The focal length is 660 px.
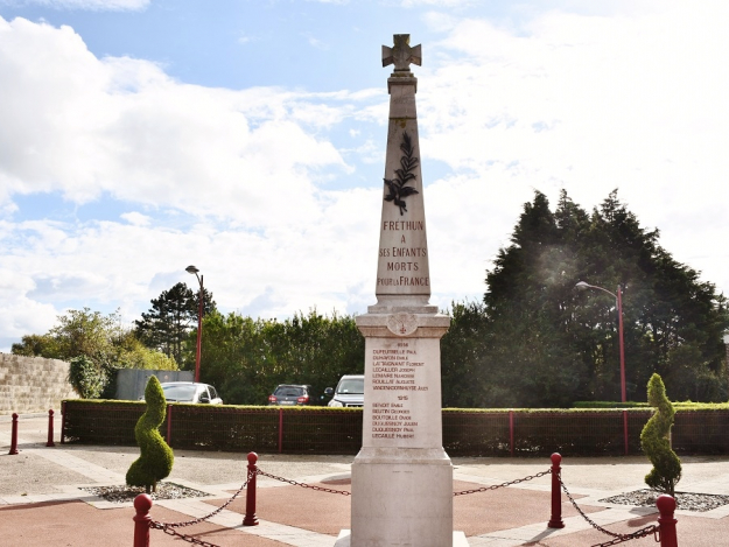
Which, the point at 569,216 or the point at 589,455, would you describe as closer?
the point at 589,455

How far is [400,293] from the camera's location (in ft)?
24.8

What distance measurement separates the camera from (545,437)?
16.7 metres

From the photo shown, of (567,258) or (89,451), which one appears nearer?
(89,451)

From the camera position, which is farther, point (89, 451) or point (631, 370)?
point (631, 370)

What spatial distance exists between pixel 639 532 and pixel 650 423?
5.30 metres

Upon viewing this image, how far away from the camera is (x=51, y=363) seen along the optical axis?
107ft

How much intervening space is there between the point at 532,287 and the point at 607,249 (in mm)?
4288

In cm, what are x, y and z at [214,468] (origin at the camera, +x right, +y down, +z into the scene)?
(-309, 400, 1358)

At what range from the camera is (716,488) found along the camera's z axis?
37.3 ft

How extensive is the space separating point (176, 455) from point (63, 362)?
2196cm

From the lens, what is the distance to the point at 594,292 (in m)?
32.5

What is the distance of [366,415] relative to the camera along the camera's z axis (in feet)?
23.9

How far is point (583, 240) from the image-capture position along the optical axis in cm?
3461

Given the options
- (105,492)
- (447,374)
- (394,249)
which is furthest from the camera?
(447,374)

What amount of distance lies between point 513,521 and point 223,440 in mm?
9903

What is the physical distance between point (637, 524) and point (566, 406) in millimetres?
23127

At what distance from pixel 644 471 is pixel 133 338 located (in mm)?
53910

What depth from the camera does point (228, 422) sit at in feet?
55.5

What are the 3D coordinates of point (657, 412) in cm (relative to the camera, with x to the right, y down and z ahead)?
(467, 221, 1067)

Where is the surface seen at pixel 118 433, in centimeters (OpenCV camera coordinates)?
(-653, 424, 1753)

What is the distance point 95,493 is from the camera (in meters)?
10.1

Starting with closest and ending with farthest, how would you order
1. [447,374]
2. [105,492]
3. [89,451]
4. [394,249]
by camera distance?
1. [394,249]
2. [105,492]
3. [89,451]
4. [447,374]
